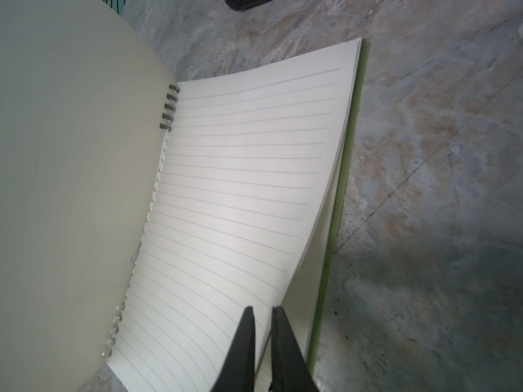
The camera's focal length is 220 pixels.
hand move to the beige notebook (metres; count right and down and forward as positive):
(-0.13, -0.05, 0.08)
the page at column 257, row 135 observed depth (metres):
0.16
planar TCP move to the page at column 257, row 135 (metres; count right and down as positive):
(0.00, -0.05)
